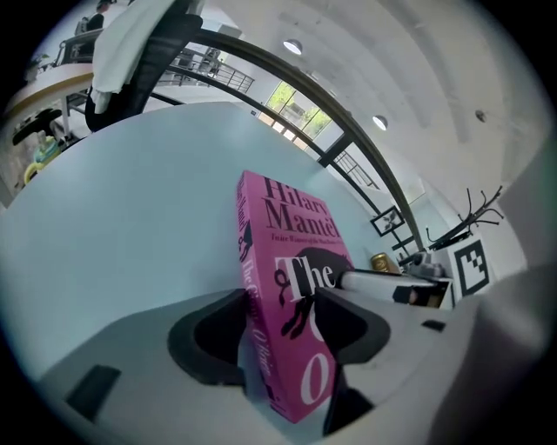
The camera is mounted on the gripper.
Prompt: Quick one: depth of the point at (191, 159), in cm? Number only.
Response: 14.7

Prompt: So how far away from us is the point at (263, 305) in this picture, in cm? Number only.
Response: 8.5

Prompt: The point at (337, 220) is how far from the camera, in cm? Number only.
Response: 33.0

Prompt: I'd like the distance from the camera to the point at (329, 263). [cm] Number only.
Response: 15.0

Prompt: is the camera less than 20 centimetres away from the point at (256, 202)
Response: Yep

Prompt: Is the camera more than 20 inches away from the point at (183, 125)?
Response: Nope

